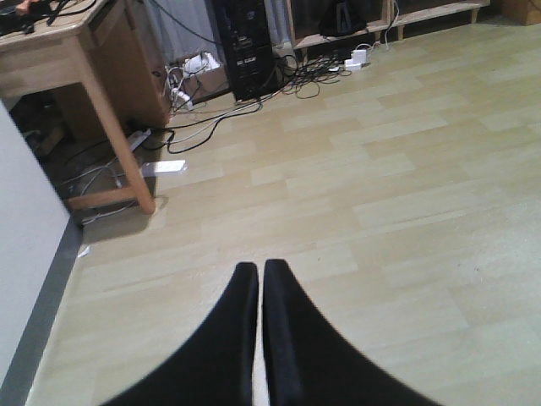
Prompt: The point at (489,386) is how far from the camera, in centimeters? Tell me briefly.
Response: Depth: 91.9 cm.

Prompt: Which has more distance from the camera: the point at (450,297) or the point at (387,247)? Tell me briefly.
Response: The point at (387,247), it's more distant.

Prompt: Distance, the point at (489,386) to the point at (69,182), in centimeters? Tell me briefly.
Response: About 181.5 cm apart.

